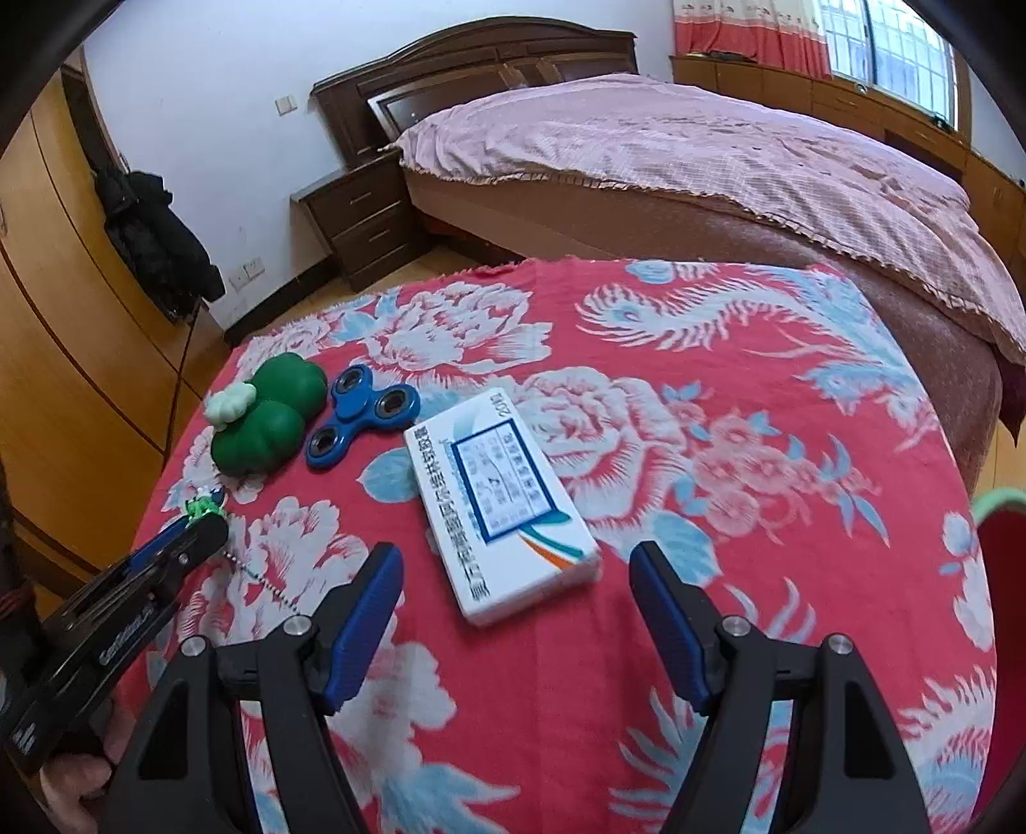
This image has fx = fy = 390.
### Imagine someone sliding the white box at (x=514, y=539) over to the red flowered cloth at (x=742, y=418). Right or left, in the image?
Right

### Is the white box at (x=514, y=539) narrower than 10 centimetres or not?
Yes

